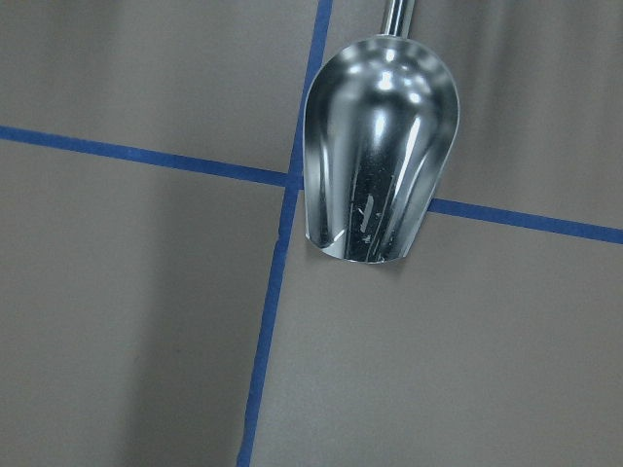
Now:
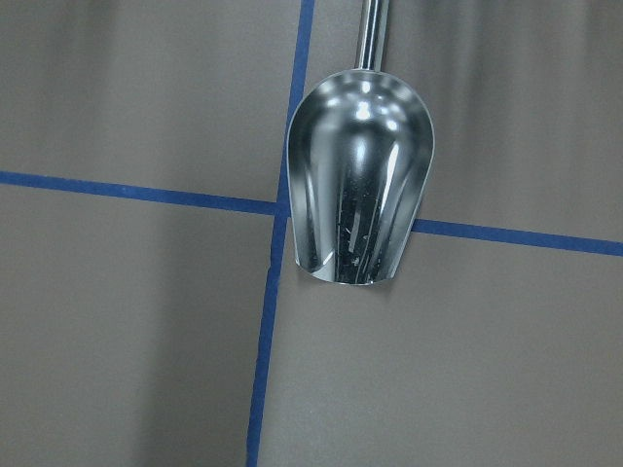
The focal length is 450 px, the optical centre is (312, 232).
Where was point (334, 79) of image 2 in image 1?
[357, 44]
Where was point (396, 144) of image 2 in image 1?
[418, 118]
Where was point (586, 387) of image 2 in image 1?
[593, 379]
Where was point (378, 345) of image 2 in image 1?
[384, 326]
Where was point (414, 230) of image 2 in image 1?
[430, 209]
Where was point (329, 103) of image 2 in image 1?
[350, 71]
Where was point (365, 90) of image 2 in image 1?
[389, 59]
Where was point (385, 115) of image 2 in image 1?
[409, 87]
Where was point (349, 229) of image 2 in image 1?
[363, 205]
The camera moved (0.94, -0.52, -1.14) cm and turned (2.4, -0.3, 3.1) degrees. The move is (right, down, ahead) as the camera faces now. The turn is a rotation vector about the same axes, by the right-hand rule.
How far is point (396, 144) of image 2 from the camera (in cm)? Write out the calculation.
Same point in image 1: (418, 118)
Lens distortion: small
Corrected for the turn = (418, 118) rotated by (-2.4, 0.3, -3.1) degrees = (414, 132)
Shift in x = 414 - 396 = 18 px
Pixels from centre = 414 - 312 = 102 px
Depth = (focal length · move right - pixels from centre · move ahead) / shift = (450 · 0.94 - 102 · (-1.14)) / 18 = (423 - (-116.28)) / 18 = 539.28 / 18 = 30.0 cm
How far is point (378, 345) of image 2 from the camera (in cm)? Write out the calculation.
Same point in image 1: (384, 326)
Lens distortion: small
Corrected for the turn = (384, 326) rotated by (-2.4, 0.3, -3.1) degrees = (393, 342)
Shift in x = 393 - 378 = 15 px
Pixels from centre = 393 - 312 = 81 px
Depth = (focal length · move right - pixels from centre · move ahead) / shift = (450 · 0.94 - 81 · (-1.14)) / 15 = (423 - (-92.34)) / 15 = 515.34 / 15 = 34.4 cm
